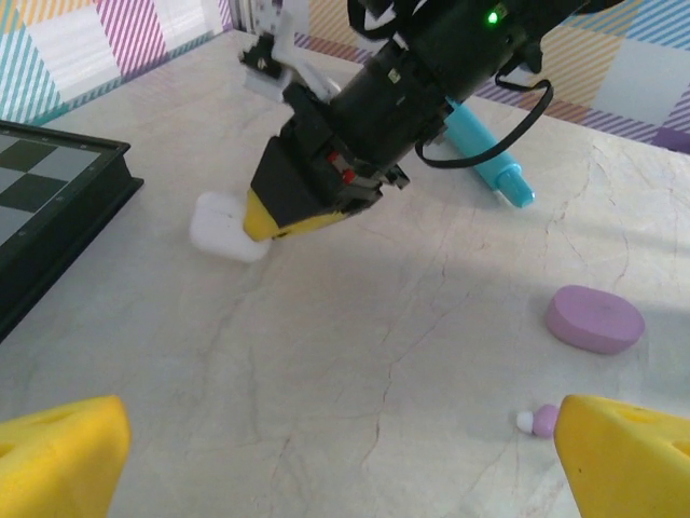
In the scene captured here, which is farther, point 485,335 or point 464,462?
point 485,335

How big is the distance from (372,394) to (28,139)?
37.1 centimetres

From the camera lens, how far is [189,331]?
11.66 inches

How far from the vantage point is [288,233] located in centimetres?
29.6

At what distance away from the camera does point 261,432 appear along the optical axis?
0.828ft

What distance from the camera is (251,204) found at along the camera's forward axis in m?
0.286

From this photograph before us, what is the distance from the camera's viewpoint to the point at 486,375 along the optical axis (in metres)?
0.282

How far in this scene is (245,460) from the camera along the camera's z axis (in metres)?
0.241

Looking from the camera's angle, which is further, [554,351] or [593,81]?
[593,81]

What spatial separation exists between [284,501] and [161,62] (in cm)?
61.7

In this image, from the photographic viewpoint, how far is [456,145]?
1.472ft

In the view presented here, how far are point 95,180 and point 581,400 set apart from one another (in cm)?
37.5

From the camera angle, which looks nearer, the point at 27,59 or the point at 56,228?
the point at 56,228

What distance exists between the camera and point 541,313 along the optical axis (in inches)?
12.46

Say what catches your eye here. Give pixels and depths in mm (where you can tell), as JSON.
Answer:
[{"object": "blue marker", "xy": [491, 162]}, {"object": "checkerboard", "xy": [43, 205], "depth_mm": 317}, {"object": "lilac case", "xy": [594, 318], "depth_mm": 287}]

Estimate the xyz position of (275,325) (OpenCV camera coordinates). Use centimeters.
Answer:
(-4.5, 4.6, 30.2)

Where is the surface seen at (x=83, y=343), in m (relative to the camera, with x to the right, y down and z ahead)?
(-0.175, 0.057, 0.287)

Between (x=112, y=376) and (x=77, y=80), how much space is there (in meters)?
0.423
